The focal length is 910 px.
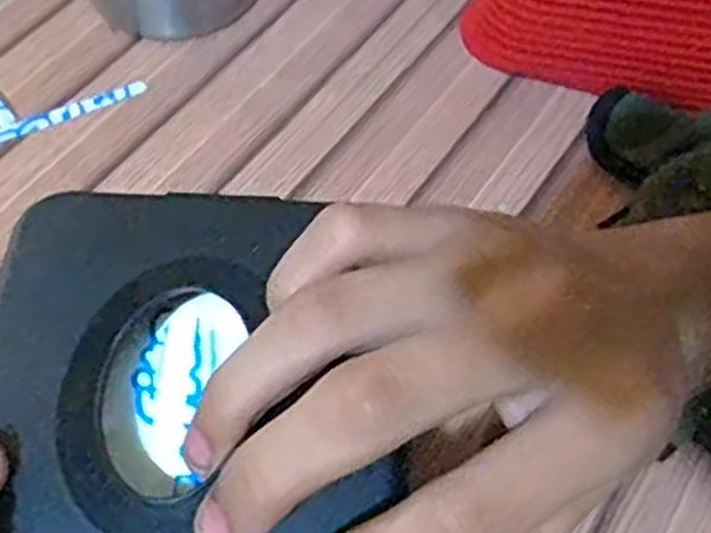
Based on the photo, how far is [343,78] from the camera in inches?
16.65

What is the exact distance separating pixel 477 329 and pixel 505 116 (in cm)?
23.8

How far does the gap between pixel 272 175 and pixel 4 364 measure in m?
0.172

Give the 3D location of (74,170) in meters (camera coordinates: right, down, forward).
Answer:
(-0.117, -0.040, 0.392)

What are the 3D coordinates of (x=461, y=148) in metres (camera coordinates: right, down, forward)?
(0.048, -0.053, 0.403)

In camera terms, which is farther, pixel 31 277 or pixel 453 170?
pixel 453 170

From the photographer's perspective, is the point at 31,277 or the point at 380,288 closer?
the point at 380,288

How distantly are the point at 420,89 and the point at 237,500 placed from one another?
25.9cm

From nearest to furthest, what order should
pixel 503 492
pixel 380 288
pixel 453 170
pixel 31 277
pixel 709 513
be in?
pixel 503 492 < pixel 380 288 < pixel 31 277 < pixel 709 513 < pixel 453 170

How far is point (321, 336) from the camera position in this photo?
20.5 centimetres

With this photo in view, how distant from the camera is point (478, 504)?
0.189m

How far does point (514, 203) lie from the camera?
1.268 ft

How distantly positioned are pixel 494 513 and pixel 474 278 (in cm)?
5.5

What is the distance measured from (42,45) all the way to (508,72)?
0.215 m

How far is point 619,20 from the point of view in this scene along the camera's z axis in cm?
38.1

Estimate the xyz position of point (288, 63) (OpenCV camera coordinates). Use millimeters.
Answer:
(-30, -95, 429)

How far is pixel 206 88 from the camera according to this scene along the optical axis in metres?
0.422

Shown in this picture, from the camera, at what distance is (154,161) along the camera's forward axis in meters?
0.396

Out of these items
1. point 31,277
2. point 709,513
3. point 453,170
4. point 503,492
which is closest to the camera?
point 503,492

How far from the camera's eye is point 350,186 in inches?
15.49

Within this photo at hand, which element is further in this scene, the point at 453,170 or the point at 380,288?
the point at 453,170

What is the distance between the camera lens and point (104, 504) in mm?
224

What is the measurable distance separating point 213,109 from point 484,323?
9.79 inches
